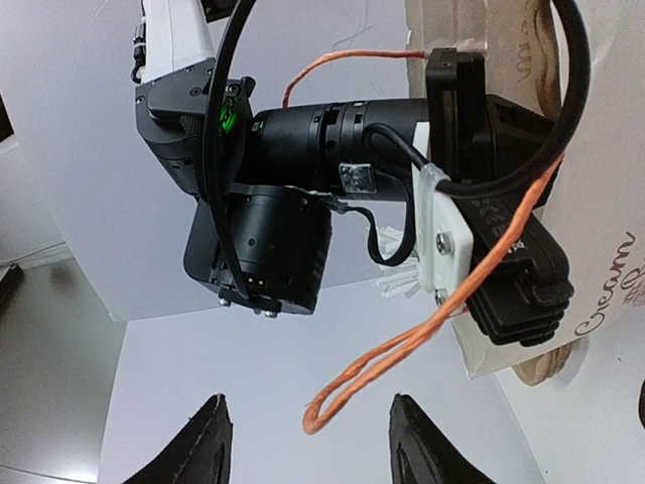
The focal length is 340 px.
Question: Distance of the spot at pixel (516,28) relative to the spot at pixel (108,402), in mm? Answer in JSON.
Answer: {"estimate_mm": 1049}

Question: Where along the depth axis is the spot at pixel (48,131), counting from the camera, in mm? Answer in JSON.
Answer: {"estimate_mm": 614}

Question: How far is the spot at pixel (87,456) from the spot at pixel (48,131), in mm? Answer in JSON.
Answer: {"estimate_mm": 796}

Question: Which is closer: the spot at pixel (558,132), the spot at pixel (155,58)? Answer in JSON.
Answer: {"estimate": "spot at pixel (558,132)"}

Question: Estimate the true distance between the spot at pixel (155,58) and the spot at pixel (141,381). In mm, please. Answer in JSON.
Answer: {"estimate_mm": 811}

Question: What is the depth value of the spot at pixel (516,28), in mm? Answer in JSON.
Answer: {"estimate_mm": 142}

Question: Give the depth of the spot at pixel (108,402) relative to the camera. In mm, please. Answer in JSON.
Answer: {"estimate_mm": 733}

